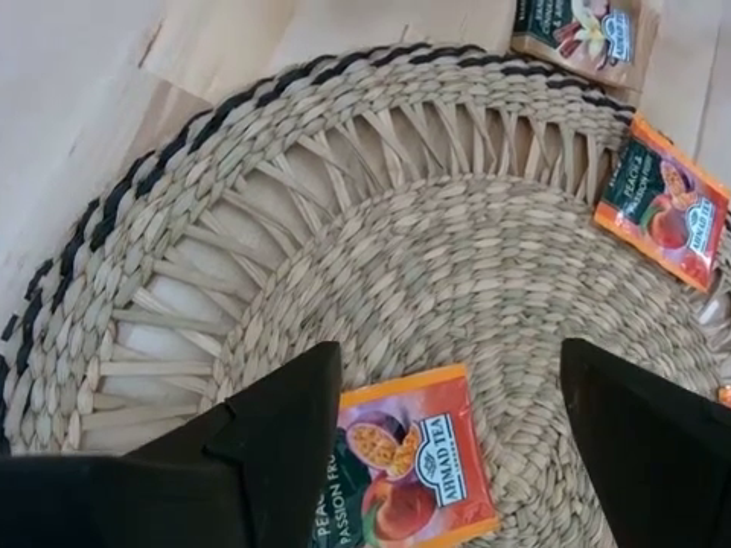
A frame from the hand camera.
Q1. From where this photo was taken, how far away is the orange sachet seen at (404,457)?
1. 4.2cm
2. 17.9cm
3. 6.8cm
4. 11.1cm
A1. 2. 17.9cm

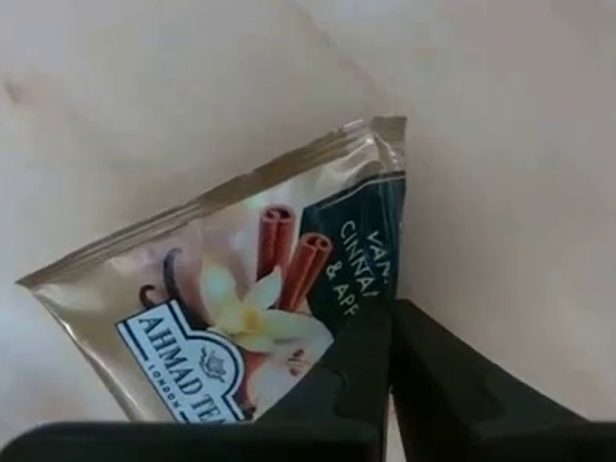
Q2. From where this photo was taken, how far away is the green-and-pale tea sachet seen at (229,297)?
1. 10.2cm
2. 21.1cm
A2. 1. 10.2cm

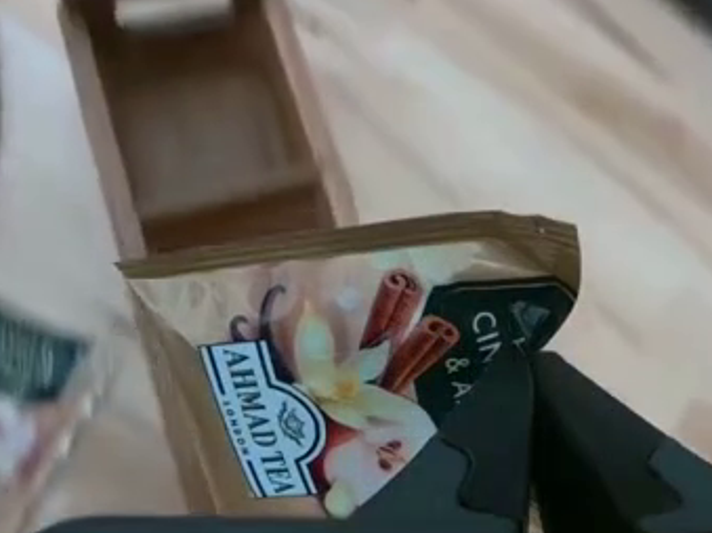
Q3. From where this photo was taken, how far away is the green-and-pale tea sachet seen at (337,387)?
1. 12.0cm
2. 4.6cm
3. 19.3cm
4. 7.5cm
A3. 1. 12.0cm

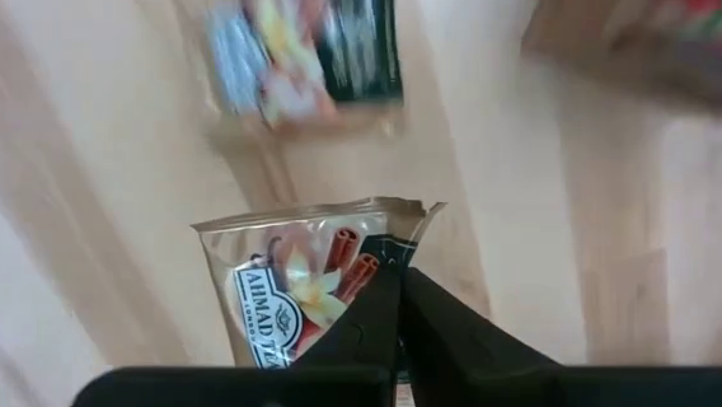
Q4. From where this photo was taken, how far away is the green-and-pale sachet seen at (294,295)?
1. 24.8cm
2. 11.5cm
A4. 2. 11.5cm

